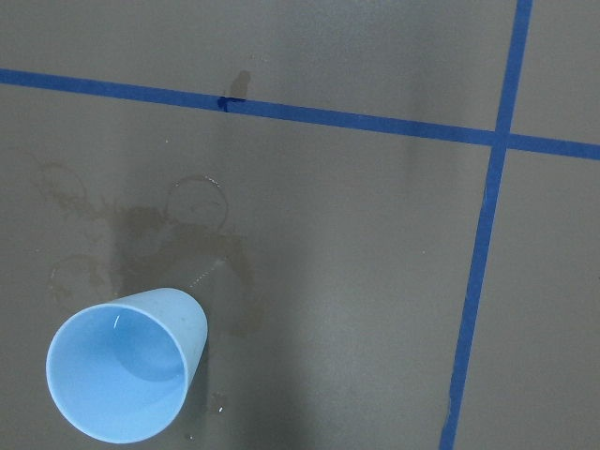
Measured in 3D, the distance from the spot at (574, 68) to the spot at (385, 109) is 5.0 inches.
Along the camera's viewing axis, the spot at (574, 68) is 11.2 inches out.
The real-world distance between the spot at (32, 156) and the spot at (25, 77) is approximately 2.1 inches.
